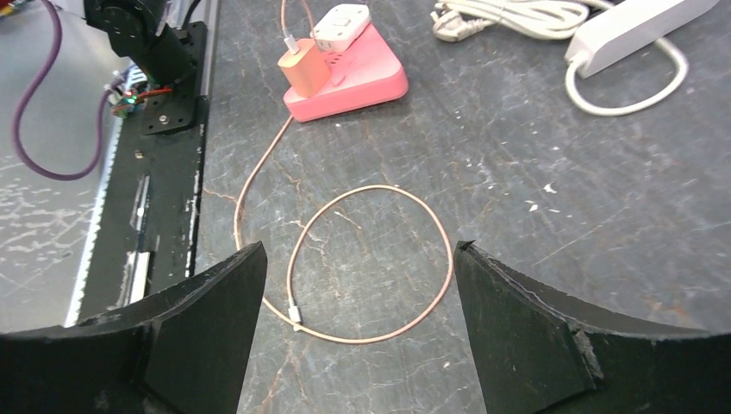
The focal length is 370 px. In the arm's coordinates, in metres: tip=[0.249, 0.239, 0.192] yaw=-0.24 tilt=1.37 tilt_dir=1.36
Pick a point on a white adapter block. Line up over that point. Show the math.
White adapter block: pixel (640, 21)
Going straight down, the gripper lands at: (393, 328)
Error right in the image ≈ 0.244 m
Error up in the image ≈ 0.258 m
Image right, in the arm's axes = (cos(yaw), sin(yaw)) = (cos(-0.24), sin(-0.24)) = (0.971, -0.238)
Image up, in the arm's axes = (-sin(yaw), cos(yaw)) = (0.238, 0.971)
Move = error right × image right + error up × image up = 0.244 × (0.971, -0.238) + 0.258 × (0.238, 0.971) = (0.298, 0.192) m
Goal = tip + move = (0.249, 0.239) + (0.298, 0.192) = (0.547, 0.431) m
Distance to move = √(0.298² + 0.192²) = 0.354 m
Lined up before moving (within 0.02 m)? 0.354 ≥ 0.02, so no
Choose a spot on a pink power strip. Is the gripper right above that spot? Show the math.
Pink power strip: pixel (366, 82)
Going straight down, the gripper lands at: (393, 328)
Error right in the image ≈ -0.015 m
Error up in the image ≈ 0.235 m
Image right, in the arm's axes = (cos(yaw), sin(yaw)) = (cos(-0.24), sin(-0.24)) = (0.971, -0.238)
Image up, in the arm's axes = (-sin(yaw), cos(yaw)) = (0.238, 0.971)
Move = error right × image right + error up × image up = -0.015 × (0.971, -0.238) + 0.235 × (0.238, 0.971) = (0.041, 0.232) m
Goal = tip + move = (0.249, 0.239) + (0.041, 0.232) = (0.290, 0.471) m
Distance to move = √(0.041² + 0.232²) = 0.236 m
Lined up (within 0.02 m)? 0.236 ≥ 0.02, so no
